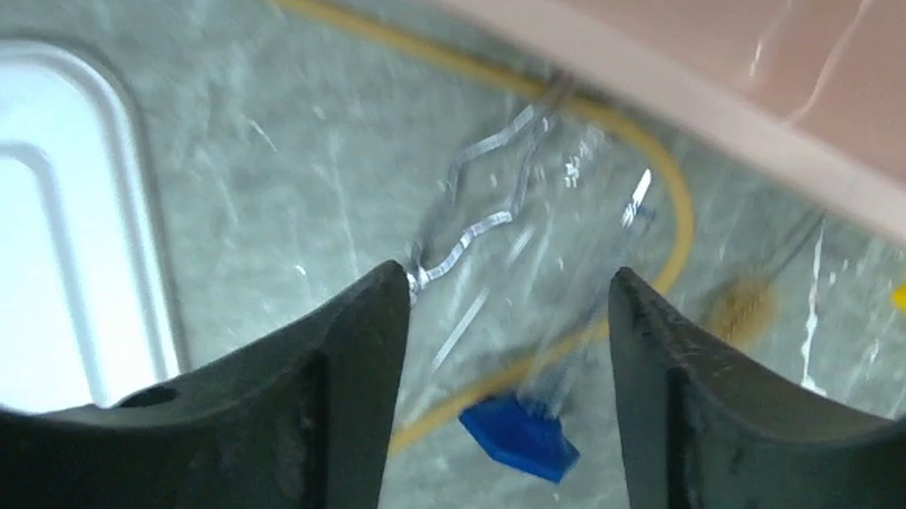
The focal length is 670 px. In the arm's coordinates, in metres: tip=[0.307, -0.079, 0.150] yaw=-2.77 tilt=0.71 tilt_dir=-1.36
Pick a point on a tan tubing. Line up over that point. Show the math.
Tan tubing: pixel (500, 76)
Where the gripper would land: (478, 171)
Offset right in the picture ~ 0.009 m
Offset up in the picture ~ 0.042 m
Picture right, in the arm's axes = (cos(yaw), sin(yaw)) = (cos(-2.77), sin(-2.77)) = (-0.932, -0.363)
Picture up, in the arm's axes = (-sin(yaw), cos(yaw)) = (0.363, -0.932)
Move = offset right * picture right + offset up * picture up = 0.009 * (-0.932, -0.363) + 0.042 * (0.363, -0.932) = (0.007, -0.042) m
Goal = tip + move = (0.307, -0.079) + (0.007, -0.042) = (0.314, -0.121) m
Length of the move = sqrt(0.007**2 + (-0.042)**2) = 0.043 m
Lined up before the move (within 0.02 m)? 0.043 >= 0.02, so no
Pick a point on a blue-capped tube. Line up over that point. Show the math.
Blue-capped tube: pixel (519, 434)
Where the gripper would land: (478, 171)
Offset right in the picture ~ 0.015 m
Offset up in the picture ~ -0.109 m
Picture right, in the arm's axes = (cos(yaw), sin(yaw)) = (cos(-2.77), sin(-2.77)) = (-0.932, -0.363)
Picture up, in the arm's axes = (-sin(yaw), cos(yaw)) = (0.363, -0.932)
Move = offset right * picture right + offset up * picture up = 0.015 * (-0.932, -0.363) + (-0.109) * (0.363, -0.932) = (-0.054, 0.096) m
Goal = tip + move = (0.307, -0.079) + (-0.054, 0.096) = (0.253, 0.017) m
Length of the move = sqrt((-0.054)**2 + 0.096**2) = 0.110 m
Lined up before the move (within 0.02 m)? 0.110 >= 0.02, so no
